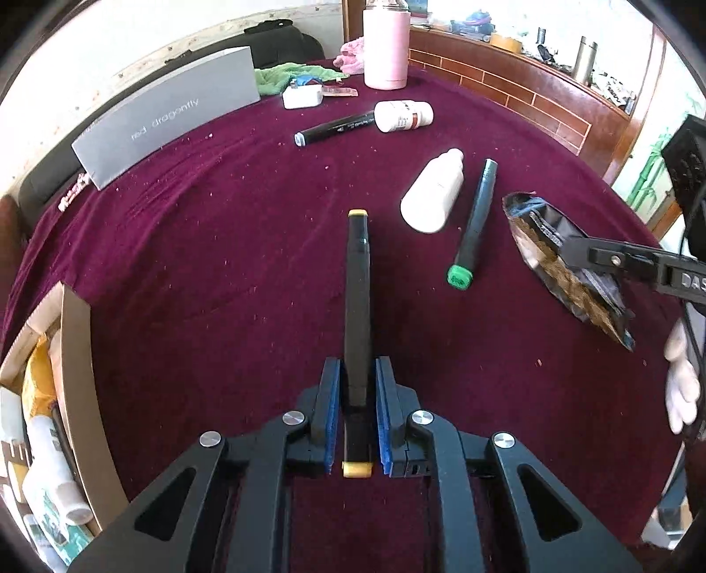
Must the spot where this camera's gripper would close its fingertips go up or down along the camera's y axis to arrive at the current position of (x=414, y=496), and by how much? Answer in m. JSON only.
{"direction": "down", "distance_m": 0.053}

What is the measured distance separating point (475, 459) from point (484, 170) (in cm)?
21.0

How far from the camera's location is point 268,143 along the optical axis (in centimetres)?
23.6

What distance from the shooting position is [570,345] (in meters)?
0.124

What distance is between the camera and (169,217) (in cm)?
18.6

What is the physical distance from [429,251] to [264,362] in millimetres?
114

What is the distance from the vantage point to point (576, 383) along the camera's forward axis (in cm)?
11.2

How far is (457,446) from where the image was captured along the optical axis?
0.062 m

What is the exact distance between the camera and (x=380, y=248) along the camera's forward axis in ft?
0.527

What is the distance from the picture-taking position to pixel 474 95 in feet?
0.999

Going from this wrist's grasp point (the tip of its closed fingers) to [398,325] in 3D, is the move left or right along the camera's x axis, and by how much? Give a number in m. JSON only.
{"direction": "right", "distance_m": 0.023}

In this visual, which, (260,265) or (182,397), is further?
(260,265)

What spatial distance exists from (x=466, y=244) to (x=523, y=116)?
0.870 m

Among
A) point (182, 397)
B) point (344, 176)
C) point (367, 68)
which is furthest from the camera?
point (367, 68)

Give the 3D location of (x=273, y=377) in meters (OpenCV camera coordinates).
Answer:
(-0.039, 0.039, 0.124)

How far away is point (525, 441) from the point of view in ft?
0.331

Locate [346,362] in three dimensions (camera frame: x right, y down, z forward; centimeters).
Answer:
(-0.3, 2.7, 11.2)

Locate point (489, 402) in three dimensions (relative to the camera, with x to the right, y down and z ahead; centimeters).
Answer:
(6.6, 5.1, 11.3)

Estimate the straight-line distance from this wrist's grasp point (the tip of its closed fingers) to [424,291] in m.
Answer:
0.057

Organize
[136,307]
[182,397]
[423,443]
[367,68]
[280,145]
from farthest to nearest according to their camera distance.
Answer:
[367,68] > [280,145] > [136,307] > [182,397] > [423,443]

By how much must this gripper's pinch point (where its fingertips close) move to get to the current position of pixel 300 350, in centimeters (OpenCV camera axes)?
(-2.6, -0.9, 0.0)

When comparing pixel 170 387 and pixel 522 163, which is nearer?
pixel 170 387

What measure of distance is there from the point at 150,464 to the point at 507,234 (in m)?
0.270

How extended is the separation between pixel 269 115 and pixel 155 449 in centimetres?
36.4

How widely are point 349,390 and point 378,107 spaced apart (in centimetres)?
25.6

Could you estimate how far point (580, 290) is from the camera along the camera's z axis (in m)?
0.120

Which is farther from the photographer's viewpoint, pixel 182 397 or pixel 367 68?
pixel 367 68
